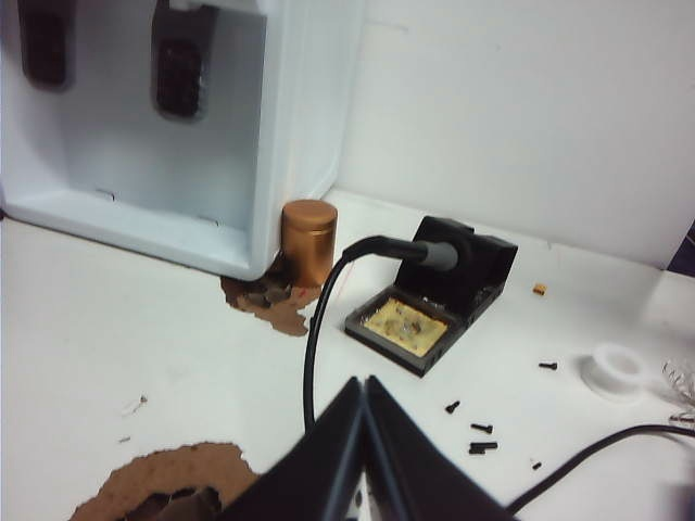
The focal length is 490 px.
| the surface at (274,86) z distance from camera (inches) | 13.0 |
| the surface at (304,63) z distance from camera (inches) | 14.6 |
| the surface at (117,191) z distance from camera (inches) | 18.0 |
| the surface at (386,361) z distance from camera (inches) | 14.5 |
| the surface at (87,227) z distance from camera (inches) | 16.7 |
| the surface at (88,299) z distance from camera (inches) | 14.5 |
